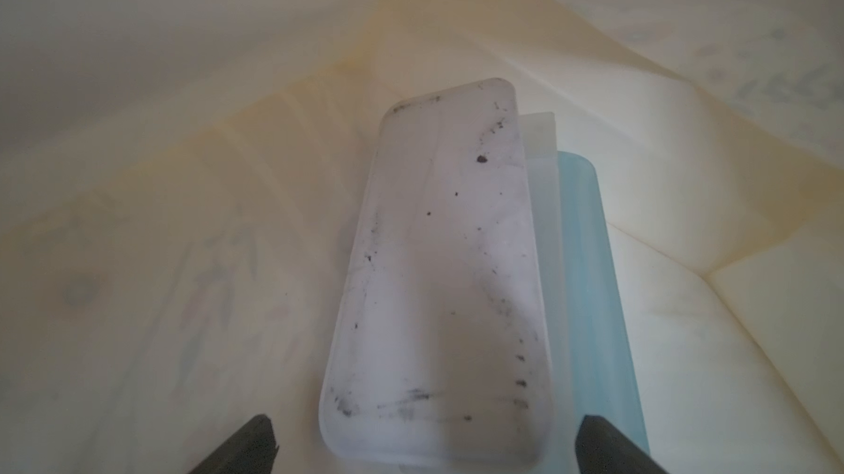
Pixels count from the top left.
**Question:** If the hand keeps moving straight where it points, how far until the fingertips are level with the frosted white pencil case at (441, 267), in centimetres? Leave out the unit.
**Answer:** 4.6

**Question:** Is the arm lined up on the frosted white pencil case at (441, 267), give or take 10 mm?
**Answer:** No

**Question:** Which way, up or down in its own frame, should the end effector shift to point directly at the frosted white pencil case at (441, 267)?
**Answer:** up

